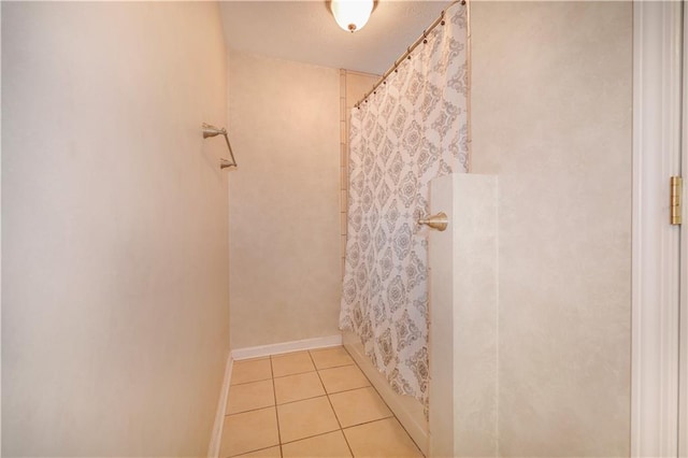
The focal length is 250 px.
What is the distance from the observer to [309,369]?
1.82 metres

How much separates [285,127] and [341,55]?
69 centimetres

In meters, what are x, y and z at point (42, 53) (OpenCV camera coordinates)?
(-0.35, -0.20, 0.29)

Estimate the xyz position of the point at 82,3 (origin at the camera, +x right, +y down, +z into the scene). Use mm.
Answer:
(-369, -318, 357)

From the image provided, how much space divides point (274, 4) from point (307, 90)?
2.07ft

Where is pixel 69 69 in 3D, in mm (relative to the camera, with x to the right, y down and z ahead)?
(-357, -208, 330)

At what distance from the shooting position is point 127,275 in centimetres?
46

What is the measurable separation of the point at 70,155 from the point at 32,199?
83 millimetres

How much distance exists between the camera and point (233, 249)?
195 cm

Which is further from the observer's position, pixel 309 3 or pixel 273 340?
pixel 273 340

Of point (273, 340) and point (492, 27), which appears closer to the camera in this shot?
point (492, 27)

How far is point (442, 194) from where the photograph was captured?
2.79 ft

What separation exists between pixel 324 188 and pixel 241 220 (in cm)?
71

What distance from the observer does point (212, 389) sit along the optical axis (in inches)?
46.8

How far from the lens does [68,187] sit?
0.33m

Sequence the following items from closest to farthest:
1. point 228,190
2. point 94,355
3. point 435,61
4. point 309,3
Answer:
1. point 94,355
2. point 435,61
3. point 309,3
4. point 228,190

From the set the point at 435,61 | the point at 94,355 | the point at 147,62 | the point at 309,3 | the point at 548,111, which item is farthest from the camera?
the point at 309,3

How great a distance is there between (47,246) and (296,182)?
5.96 ft

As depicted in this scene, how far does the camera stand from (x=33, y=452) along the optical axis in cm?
27

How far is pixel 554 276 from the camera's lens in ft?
2.12

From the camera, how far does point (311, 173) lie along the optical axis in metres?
2.09

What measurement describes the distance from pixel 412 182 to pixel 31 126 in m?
1.18

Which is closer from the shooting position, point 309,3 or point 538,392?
point 538,392
